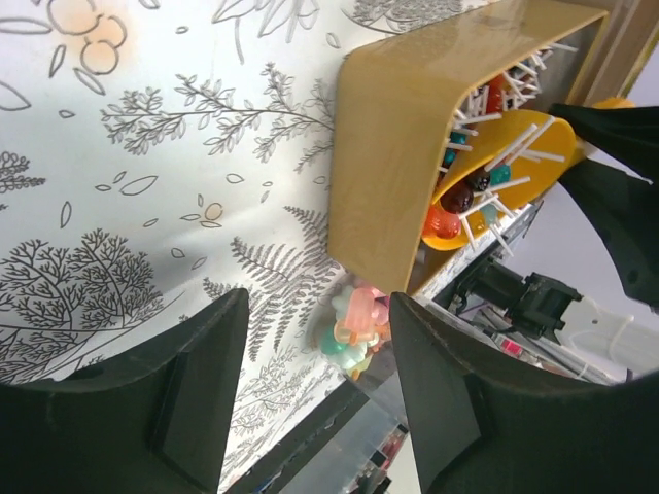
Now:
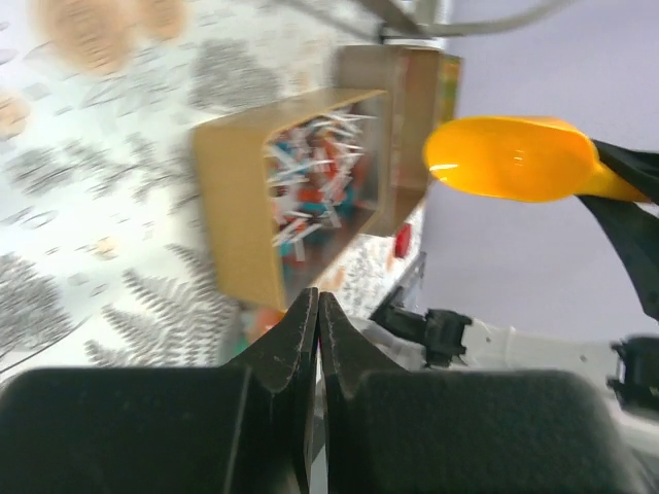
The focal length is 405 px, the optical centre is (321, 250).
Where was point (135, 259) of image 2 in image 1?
[243, 227]
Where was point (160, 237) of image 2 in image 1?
[277, 199]
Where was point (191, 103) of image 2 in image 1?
[355, 16]
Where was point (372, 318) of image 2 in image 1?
[464, 268]
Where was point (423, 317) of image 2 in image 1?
[523, 279]
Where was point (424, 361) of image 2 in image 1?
[508, 325]
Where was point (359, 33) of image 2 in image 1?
out of view
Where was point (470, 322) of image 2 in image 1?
[579, 298]
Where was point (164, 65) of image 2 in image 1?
out of view
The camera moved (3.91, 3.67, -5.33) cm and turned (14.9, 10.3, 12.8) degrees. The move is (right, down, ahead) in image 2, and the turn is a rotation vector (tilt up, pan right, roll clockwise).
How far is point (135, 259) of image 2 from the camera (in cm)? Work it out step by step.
Same point in image 1: (243, 227)
Lens distortion: small
Corrected for the turn = (243, 227) rotated by (-14.9, -10.3, -12.8) degrees = (170, 363)
Shift in y = 363 - 259 = 104 px
Pixels from centre = 363 - 250 = 113 px
Depth = (focal length × move down - pixels from centre × move ahead) / shift = (405 × 3.67 - 113 × (-5.33)) / 104 = (1486.35 - (-602.29)) / 104 = 2088.64 / 104 = 20.1 cm
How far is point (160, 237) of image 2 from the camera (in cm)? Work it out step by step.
Same point in image 1: (277, 199)
Lens distortion: small
Corrected for the turn = (277, 199) rotated by (-14.9, -10.3, -12.8) degrees = (202, 324)
Shift in y = 324 - 237 = 87 px
Pixels from centre = 324 - 250 = 74 px
Depth = (focal length × move down - pixels from centre × move ahead) / shift = (405 × 3.67 - 74 × (-5.33)) / 87 = (1486.35 - (-394.42)) / 87 = 1880.77 / 87 = 21.6 cm
